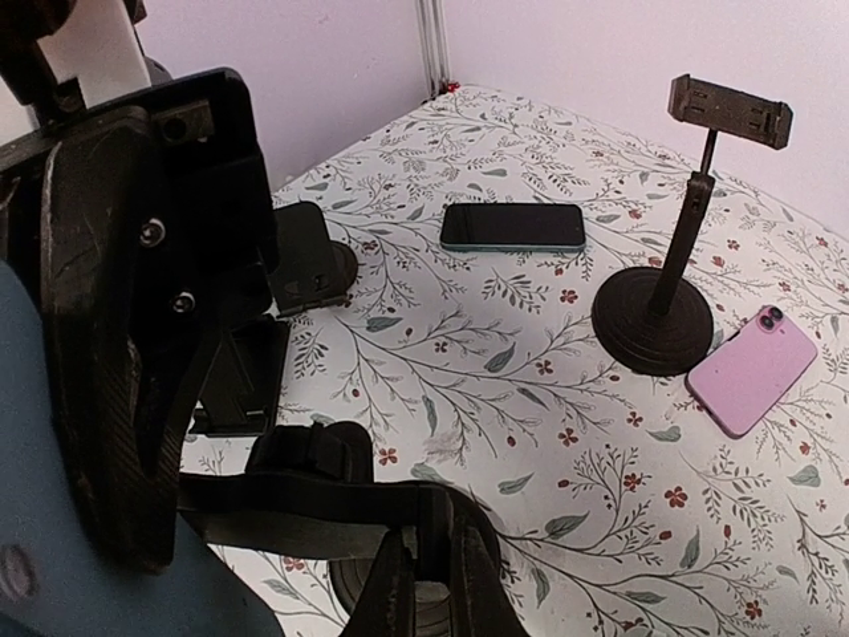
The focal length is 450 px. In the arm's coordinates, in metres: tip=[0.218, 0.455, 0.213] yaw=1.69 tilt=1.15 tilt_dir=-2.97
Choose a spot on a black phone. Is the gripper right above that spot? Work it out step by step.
Black phone: pixel (512, 226)
Spot straight below the gripper: (431, 546)
Gap right in the image ≈ 0.064 m
Gap up in the image ≈ 0.337 m
Image right, in the arm's axes = (cos(yaw), sin(yaw)) = (cos(1.69), sin(1.69)) = (-0.119, 0.993)
Image up, in the arm's axes = (-sin(yaw), cos(yaw)) = (-0.993, -0.119)
Move = gap right × image right + gap up × image up = 0.064 × (-0.119, 0.993) + 0.337 × (-0.993, -0.119) = (-0.342, 0.023) m
New position = tip + move = (0.218, 0.455) + (-0.342, 0.023) = (-0.124, 0.478) m
Length of the move = √((-0.342)² + 0.023²) = 0.343 m
Lined up (within 0.02 m)? 0.343 ≥ 0.02, so no
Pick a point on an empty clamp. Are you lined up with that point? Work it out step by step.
Empty clamp: pixel (730, 110)
Spot straight below the gripper: (431, 546)
Gap right in the image ≈ 0.178 m
Gap up in the image ≈ 0.194 m
Image right, in the arm's axes = (cos(yaw), sin(yaw)) = (cos(1.69), sin(1.69)) = (-0.119, 0.993)
Image up, in the arm's axes = (-sin(yaw), cos(yaw)) = (-0.993, -0.119)
Move = gap right × image right + gap up × image up = 0.178 × (-0.119, 0.993) + 0.194 × (-0.993, -0.119) = (-0.214, 0.154) m
New position = tip + move = (0.218, 0.455) + (-0.214, 0.154) = (0.004, 0.609) m
Length of the move = √((-0.214)² + 0.154²) = 0.264 m
Lined up (within 0.02 m)? 0.264 ≥ 0.02, so no
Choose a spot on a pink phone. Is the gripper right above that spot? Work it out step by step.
Pink phone: pixel (751, 369)
Spot straight below the gripper: (431, 546)
Gap right in the image ≈ 0.245 m
Gap up in the image ≈ 0.140 m
Image right, in the arm's axes = (cos(yaw), sin(yaw)) = (cos(1.69), sin(1.69)) = (-0.119, 0.993)
Image up, in the arm's axes = (-sin(yaw), cos(yaw)) = (-0.993, -0.119)
Move = gap right × image right + gap up × image up = 0.245 × (-0.119, 0.993) + 0.140 × (-0.993, -0.119) = (-0.168, 0.227) m
New position = tip + move = (0.218, 0.455) + (-0.168, 0.227) = (0.050, 0.682) m
Length of the move = √((-0.168)² + 0.227²) = 0.282 m
Lined up (within 0.02 m)? 0.282 ≥ 0.02, so no
